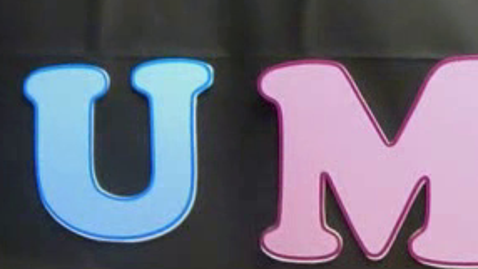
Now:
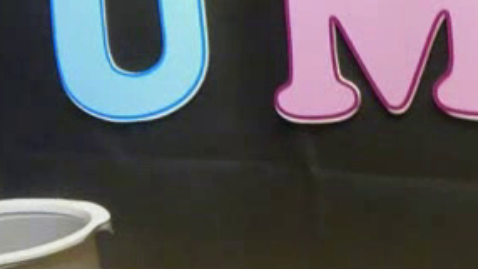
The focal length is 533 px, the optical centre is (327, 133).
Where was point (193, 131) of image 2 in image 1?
[172, 254]
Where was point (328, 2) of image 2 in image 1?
[321, 159]
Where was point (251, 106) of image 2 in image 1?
[234, 239]
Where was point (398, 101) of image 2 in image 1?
[376, 249]
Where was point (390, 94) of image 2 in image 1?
[369, 243]
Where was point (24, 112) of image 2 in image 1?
out of view
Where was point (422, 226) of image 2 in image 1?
out of view
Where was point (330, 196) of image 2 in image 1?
out of view
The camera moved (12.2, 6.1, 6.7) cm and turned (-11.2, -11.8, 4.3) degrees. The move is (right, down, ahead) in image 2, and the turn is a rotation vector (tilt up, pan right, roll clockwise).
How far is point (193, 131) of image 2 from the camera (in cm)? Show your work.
Match in image 1: (172, 254)
Lens distortion: too large to triangulate
Depth by eye ~ 66.0 cm
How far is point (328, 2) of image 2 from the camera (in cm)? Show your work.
Match in image 1: (321, 159)
Lens distortion: too large to triangulate
Depth by eye ~ 56.1 cm
